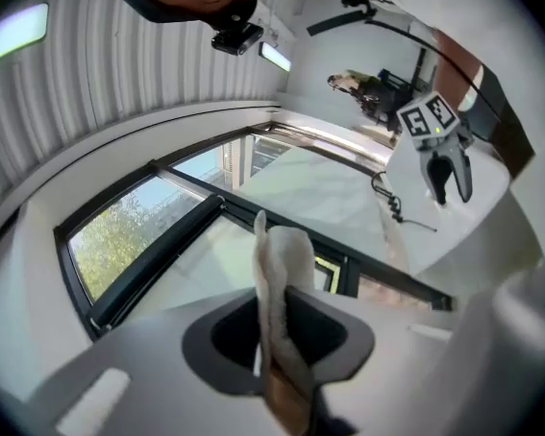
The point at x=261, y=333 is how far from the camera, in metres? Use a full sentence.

The camera is separated from the point at x=261, y=333 by 0.086 m.

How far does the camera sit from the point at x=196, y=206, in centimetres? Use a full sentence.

The point at x=196, y=206 has a depth from the camera of 69.2 cm.

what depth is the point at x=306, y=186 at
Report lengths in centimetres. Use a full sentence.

From the viewpoint of this photo, the point at x=306, y=186 is 112.2 cm away.

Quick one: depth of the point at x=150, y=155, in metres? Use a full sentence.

The z-distance from the camera to the point at x=150, y=155 is 1.001 m.

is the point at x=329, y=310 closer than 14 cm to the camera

Yes

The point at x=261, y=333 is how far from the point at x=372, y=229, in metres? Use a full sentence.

The Euclidean distance from the point at x=372, y=229 to the point at x=261, y=333 measures 1.098 m.

